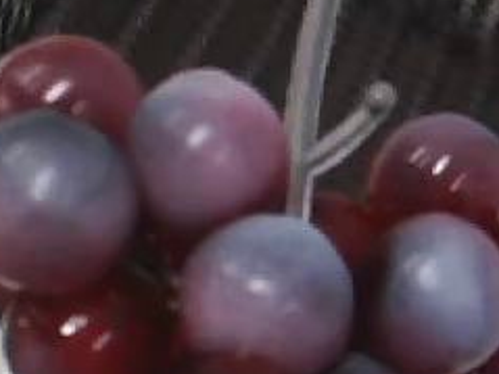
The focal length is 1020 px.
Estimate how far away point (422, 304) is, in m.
0.111
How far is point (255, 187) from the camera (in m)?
0.113
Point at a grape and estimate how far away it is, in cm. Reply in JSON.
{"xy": [44, 189], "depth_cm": 10.4}
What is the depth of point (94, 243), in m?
0.107
